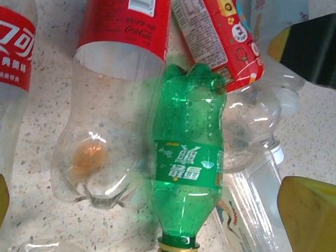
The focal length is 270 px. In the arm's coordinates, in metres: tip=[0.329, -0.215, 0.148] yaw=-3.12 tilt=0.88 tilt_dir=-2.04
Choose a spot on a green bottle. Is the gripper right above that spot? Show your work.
Green bottle: pixel (187, 153)
Going straight down, the gripper lands at: (60, 178)
Offset right in the image ~ 0.082 m
Offset up in the image ~ 0.018 m
Image right, in the arm's axes = (cos(yaw), sin(yaw)) = (cos(-3.12), sin(-3.12)) = (-1.000, -0.022)
Image up, in the arm's axes = (-sin(yaw), cos(yaw)) = (0.022, -1.000)
Move = offset right * image right + offset up * image up = 0.082 * (-1.000, -0.022) + 0.018 * (0.022, -1.000) = (-0.082, -0.020) m
New position = tip + move = (0.329, -0.215) + (-0.082, -0.020) = (0.247, -0.235) m
Distance to move = sqrt((-0.082)**2 + (-0.020)**2) = 0.084 m
Lined up (within 0.02 m)? 0.084 >= 0.02, so no
